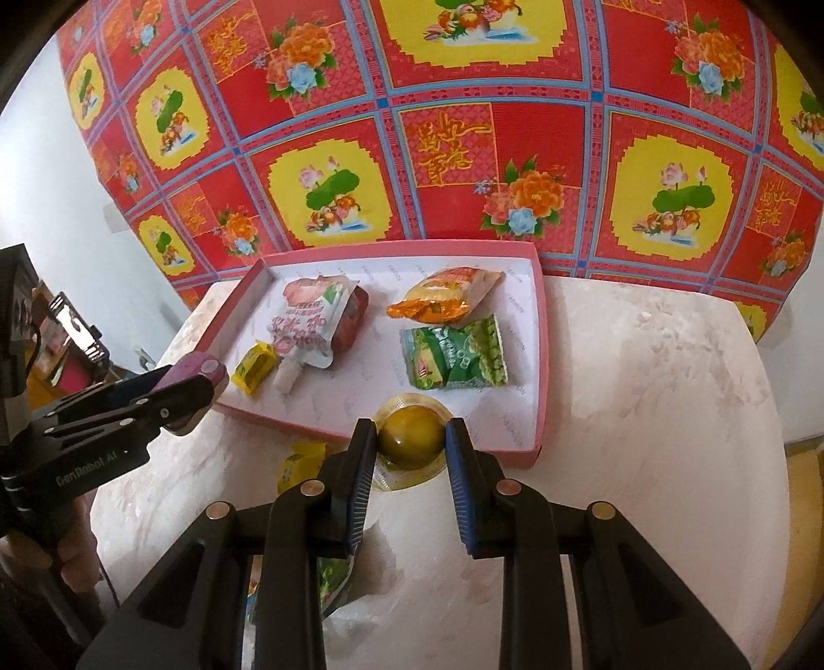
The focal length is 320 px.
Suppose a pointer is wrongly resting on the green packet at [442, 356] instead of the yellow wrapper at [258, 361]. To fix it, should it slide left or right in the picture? left
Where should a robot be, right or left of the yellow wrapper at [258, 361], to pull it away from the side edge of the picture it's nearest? right
